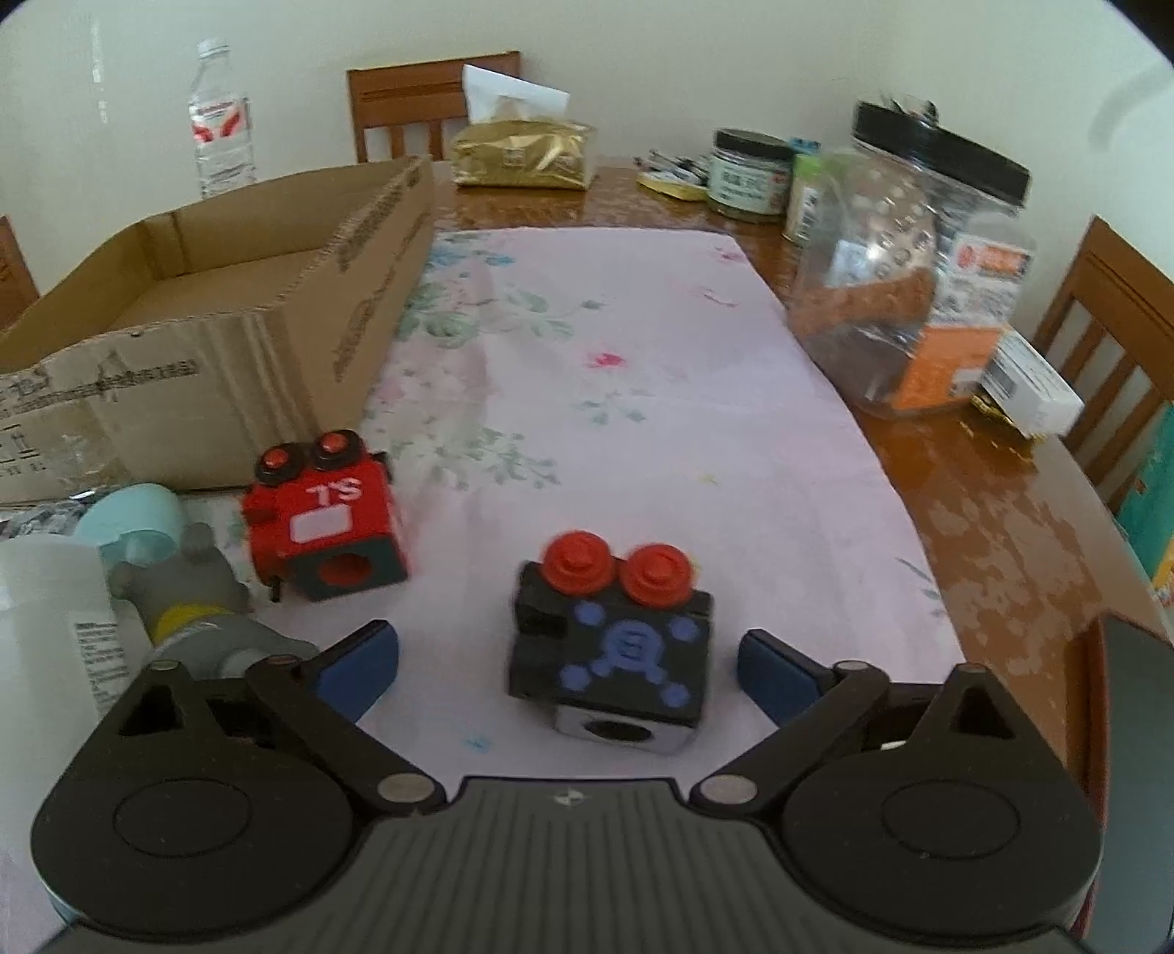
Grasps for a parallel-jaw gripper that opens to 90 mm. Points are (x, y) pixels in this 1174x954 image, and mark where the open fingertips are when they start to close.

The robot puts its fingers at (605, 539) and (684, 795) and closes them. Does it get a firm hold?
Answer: Yes

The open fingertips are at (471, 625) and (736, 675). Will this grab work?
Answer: Yes

